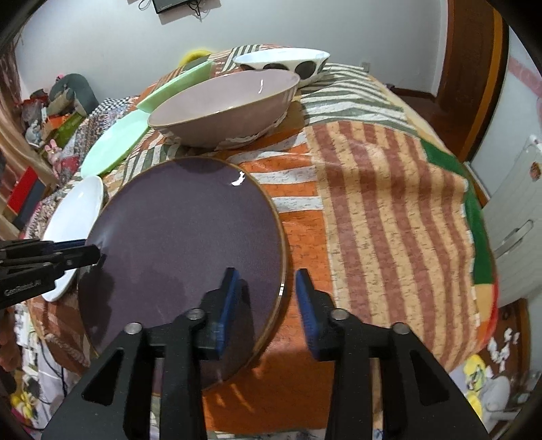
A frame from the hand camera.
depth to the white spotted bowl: 19.5 cm.
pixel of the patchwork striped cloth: (382, 202)
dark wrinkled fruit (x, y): No dark wrinkled fruit in this image.
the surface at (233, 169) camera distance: 15.3 cm.
